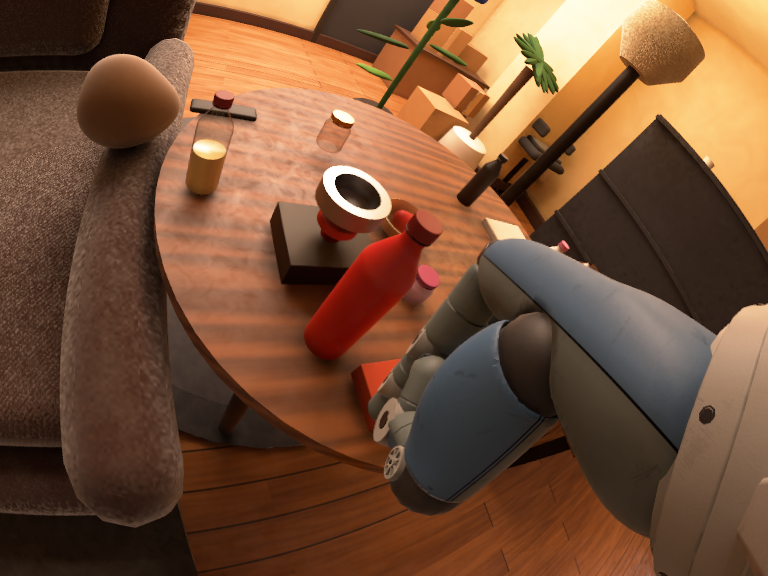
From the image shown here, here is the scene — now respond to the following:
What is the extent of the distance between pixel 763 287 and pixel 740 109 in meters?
1.71

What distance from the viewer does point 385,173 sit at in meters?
0.86

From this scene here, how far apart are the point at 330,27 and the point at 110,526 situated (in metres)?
4.64

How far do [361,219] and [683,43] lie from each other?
2.20 m

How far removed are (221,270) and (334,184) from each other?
0.673 feet

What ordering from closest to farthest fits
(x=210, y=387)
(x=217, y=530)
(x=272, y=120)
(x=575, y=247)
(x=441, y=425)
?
(x=441, y=425) < (x=272, y=120) < (x=217, y=530) < (x=210, y=387) < (x=575, y=247)

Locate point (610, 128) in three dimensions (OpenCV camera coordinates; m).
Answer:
(2.187, -1.540, 2.674)

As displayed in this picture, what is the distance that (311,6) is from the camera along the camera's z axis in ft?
10.08

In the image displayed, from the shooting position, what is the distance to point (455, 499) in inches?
4.89

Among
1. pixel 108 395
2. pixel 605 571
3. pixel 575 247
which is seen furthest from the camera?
pixel 575 247

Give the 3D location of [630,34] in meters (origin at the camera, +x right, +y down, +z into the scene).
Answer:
(1.435, -1.476, 1.314)

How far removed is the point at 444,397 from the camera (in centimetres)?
12.0

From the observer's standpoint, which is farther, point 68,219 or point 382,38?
point 382,38

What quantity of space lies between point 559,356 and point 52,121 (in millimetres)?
1162

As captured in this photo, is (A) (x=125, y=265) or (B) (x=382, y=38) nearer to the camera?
(A) (x=125, y=265)

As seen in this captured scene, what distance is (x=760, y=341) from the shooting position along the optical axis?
0.04 meters

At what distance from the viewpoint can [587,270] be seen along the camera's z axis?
112mm

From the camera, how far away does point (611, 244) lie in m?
2.11

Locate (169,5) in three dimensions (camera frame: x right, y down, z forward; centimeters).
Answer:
(-72.3, -95.3, 75.8)

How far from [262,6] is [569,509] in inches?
204.29

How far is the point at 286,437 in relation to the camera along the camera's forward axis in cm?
108.8

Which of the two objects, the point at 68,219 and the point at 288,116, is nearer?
the point at 68,219

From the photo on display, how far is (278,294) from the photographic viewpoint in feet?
1.66
